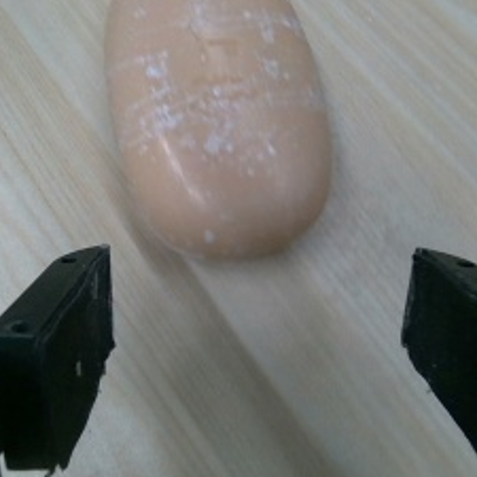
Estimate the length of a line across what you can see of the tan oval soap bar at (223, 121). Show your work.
Actual span: about 5.7 cm
Endpoints: (113, 121), (327, 121)
Span in the image = 327 - 113 = 214 px
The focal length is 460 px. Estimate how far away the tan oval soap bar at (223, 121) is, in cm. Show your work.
Distance = focal length * actual span / span in the image = 460 * 5.7 / 214 = 12.3 cm
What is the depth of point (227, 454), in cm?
12.8
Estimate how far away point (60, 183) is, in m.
0.140
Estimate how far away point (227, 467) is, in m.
0.127
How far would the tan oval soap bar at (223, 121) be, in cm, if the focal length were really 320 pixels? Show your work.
Distance = focal length * actual span / span in the image = 320 * 5.7 / 214 = 8.5 cm
